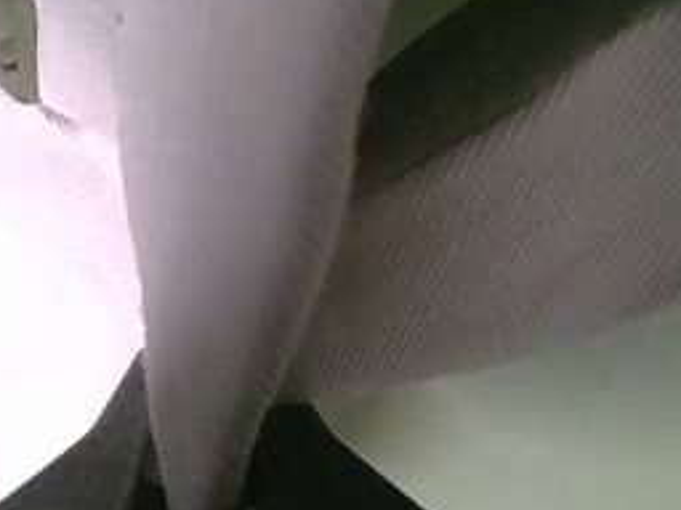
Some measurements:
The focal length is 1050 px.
Distance of the spot at (30, 325) from the lens?
1: 1.538 m
2: 0.387 m
3: 0.194 m
4: 0.772 m
Answer:
3
Work out how far the spot at (315, 468) is from the camera's viewpoint.
1: 0.361 m
2: 0.098 m
3: 0.188 m
4: 0.693 m
Answer:
2
Please report the distance between the lens and the spot at (33, 290).
1: 0.019 m
2: 0.087 m
3: 0.041 m
4: 0.185 m
Answer:
4
I need to know: is the spot at (512, 192) over 0.057 m from the camera?
1: No
2: Yes
Answer:
2
Has the spot at (389, 349) got more than 0.07 m of space between it and the camera?
1: Yes
2: No
Answer:
1
Could you figure out which of the spot at (658, 19) and the spot at (472, 338) is farther away?
1: the spot at (658, 19)
2: the spot at (472, 338)
Answer:
2
how far is the spot at (472, 338) from the spot at (30, 325) in real life
1: 0.044 m
2: 0.153 m
3: 0.066 m
4: 0.101 m
Answer:
4
